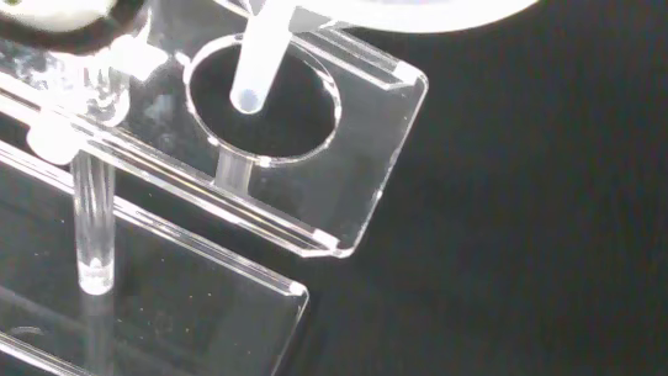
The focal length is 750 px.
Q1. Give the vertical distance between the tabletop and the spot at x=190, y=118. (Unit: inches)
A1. 7.3 inches

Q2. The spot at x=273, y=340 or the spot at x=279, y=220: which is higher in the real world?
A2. the spot at x=279, y=220

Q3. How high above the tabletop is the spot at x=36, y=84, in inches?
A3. 7.2 inches

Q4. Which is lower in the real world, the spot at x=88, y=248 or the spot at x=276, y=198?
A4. the spot at x=88, y=248

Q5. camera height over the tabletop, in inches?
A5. 14.1 inches

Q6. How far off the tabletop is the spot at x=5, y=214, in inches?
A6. 0.0 inches

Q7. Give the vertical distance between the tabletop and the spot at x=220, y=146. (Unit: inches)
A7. 7.3 inches

